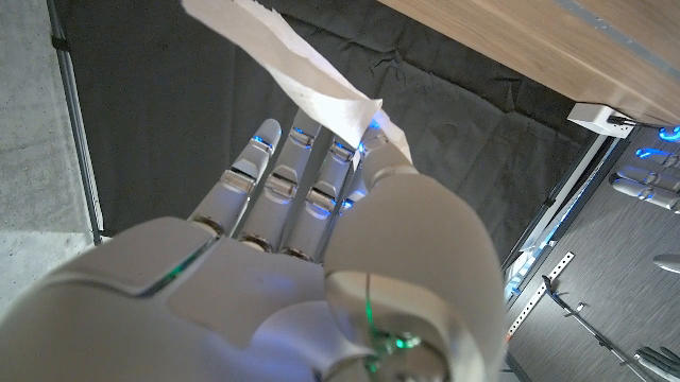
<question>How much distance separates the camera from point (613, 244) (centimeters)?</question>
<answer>roughly 138.9 centimeters</answer>
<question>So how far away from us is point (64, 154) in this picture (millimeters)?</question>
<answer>roughly 649 millimeters</answer>
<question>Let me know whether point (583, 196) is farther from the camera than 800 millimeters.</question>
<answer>yes</answer>
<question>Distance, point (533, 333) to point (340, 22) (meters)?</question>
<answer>roughly 2.217 meters</answer>
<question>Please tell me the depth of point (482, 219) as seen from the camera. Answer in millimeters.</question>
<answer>roughly 901 millimeters</answer>
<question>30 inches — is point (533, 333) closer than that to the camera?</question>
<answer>no</answer>
